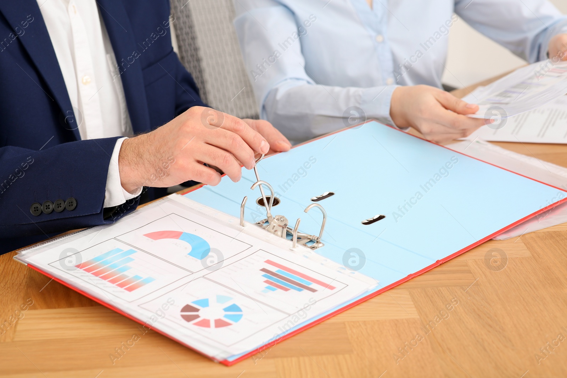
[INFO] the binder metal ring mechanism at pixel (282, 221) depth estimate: 30.2 in
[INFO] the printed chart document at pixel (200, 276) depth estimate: 27.0 in
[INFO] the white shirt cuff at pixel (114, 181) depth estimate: 30.8 in
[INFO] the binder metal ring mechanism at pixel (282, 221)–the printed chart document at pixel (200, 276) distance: 4.8 in
